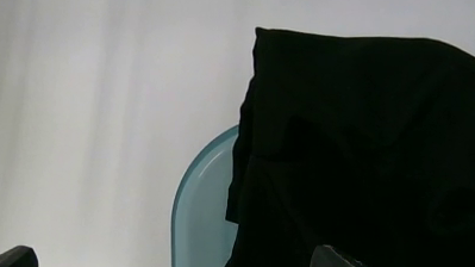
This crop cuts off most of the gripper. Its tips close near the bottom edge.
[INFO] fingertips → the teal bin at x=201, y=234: 0.21 m.
